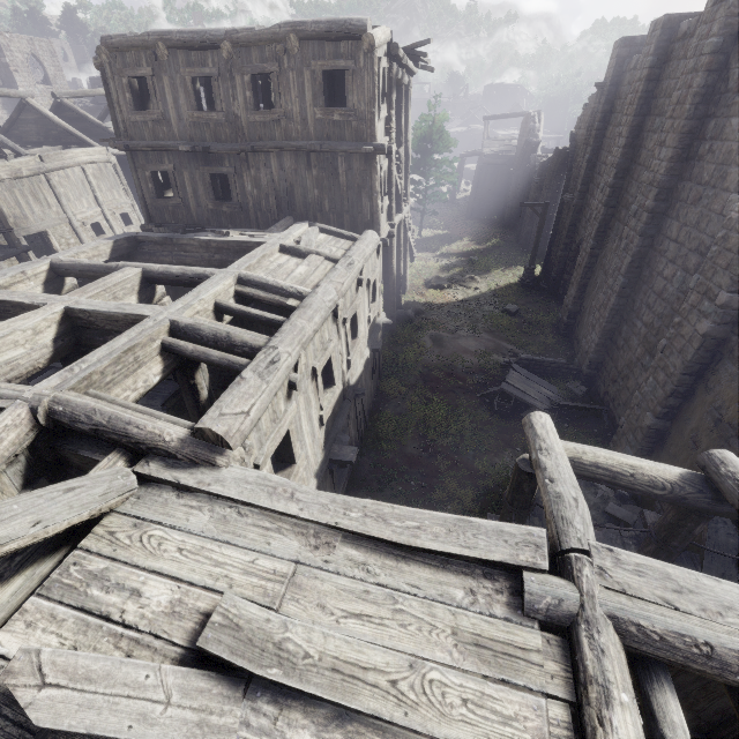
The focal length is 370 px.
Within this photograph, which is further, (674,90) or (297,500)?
(674,90)

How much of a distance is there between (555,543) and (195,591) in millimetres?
3267

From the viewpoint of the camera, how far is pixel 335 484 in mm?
8852

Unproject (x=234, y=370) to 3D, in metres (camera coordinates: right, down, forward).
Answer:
(-2.14, 0.01, 5.88)

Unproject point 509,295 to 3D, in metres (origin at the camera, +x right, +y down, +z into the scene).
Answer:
(8.15, -4.33, 21.47)

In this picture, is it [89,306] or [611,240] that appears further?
[611,240]

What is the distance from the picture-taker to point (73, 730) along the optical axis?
2342 mm

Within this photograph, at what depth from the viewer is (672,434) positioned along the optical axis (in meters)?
9.02

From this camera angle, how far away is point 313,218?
1329 cm

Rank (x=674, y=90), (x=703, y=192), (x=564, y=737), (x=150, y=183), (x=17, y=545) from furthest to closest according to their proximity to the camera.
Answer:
1. (x=150, y=183)
2. (x=674, y=90)
3. (x=703, y=192)
4. (x=17, y=545)
5. (x=564, y=737)

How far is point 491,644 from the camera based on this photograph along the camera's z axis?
9.32 ft

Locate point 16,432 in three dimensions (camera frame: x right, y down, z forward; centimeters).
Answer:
(-390, 70, 409)

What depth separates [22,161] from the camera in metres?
18.9

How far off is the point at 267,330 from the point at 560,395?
35.2 feet

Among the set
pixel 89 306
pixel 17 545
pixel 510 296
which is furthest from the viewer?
pixel 510 296

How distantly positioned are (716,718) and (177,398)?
1093 cm

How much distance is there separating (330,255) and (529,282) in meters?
17.0

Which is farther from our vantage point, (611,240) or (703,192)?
(611,240)

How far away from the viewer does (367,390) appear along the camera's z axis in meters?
11.8

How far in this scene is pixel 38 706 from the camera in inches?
94.3

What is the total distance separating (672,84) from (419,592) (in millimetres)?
16308

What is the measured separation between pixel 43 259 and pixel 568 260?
71.6 ft

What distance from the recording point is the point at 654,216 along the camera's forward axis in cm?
1107
